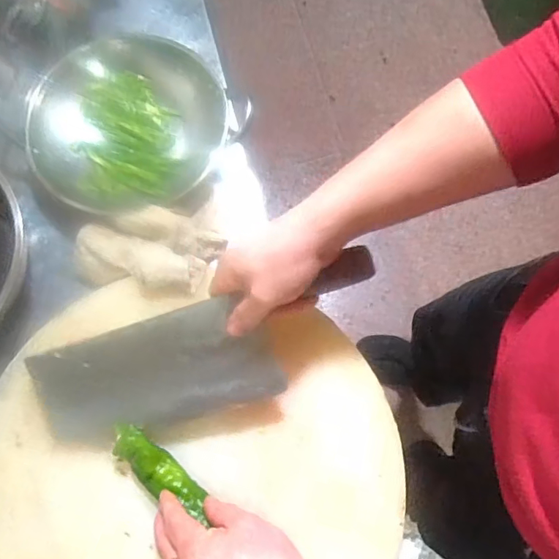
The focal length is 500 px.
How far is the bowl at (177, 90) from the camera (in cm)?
56.2
